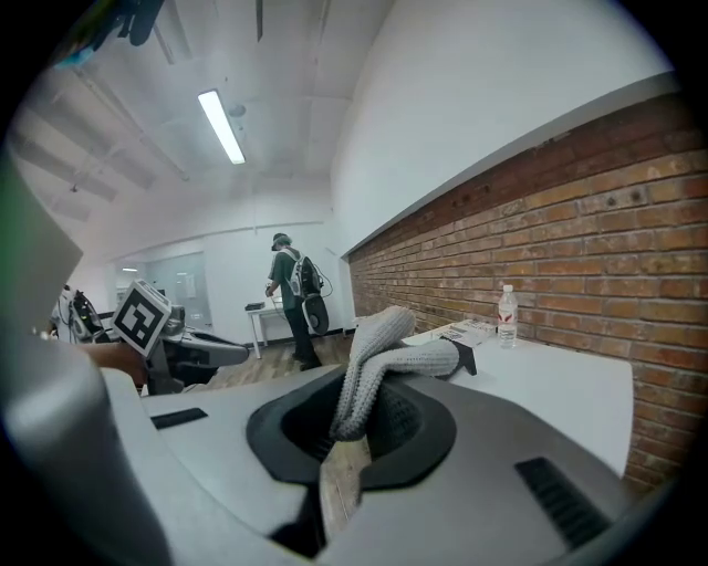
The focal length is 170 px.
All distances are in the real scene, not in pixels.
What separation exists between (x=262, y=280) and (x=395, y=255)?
241.1 cm

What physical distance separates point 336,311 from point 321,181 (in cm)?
255.6

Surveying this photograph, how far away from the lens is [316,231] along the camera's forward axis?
9.782 ft

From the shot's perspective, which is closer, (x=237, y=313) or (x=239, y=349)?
(x=239, y=349)

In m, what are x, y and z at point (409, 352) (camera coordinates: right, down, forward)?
(0.030, 0.040, 0.087)

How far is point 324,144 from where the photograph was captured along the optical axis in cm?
218.3

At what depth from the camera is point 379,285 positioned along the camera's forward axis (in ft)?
5.904

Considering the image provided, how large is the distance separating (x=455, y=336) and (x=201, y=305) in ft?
12.425

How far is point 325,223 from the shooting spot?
3.013m

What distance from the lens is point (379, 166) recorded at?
1.135 m

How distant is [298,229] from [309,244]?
0.355m

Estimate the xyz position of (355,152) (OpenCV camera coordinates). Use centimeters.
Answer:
(-0.1, -142.4, 156.0)

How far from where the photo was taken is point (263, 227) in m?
2.727

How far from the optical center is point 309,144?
7.007 ft

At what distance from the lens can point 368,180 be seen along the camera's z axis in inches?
53.59

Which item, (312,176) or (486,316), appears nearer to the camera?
(486,316)

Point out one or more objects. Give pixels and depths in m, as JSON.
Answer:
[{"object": "knitted cloth", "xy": [381, 355], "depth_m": 0.085}]

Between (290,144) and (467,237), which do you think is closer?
(467,237)
